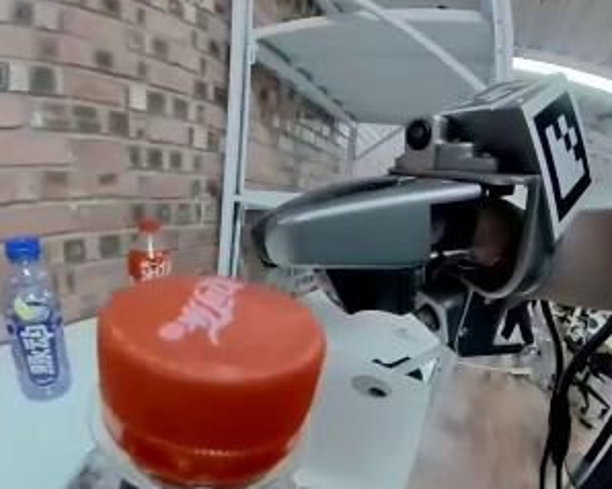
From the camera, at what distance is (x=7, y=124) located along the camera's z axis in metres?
0.348

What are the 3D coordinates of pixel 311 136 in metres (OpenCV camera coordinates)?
(0.033, -0.433, 1.340)

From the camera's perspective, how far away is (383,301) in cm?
22.2

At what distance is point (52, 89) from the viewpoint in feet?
1.356

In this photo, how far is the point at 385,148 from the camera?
1603mm

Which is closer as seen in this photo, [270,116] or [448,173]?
[448,173]

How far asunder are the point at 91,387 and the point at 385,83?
118.7 cm

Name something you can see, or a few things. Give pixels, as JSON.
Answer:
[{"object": "cola bottle", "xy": [189, 475]}]

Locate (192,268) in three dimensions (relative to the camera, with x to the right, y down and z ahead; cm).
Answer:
(-29.5, 5.4, 79.5)

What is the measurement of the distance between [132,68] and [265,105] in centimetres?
50.0

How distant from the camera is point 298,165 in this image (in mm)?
1276

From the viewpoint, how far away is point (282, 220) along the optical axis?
0.468 feet

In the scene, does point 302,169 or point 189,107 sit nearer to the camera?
point 189,107

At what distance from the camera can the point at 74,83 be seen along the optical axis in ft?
1.480

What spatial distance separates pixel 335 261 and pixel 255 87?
94.9cm

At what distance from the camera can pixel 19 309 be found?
23.1cm

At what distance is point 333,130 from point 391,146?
0.899 ft

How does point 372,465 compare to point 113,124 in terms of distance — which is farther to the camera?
point 113,124
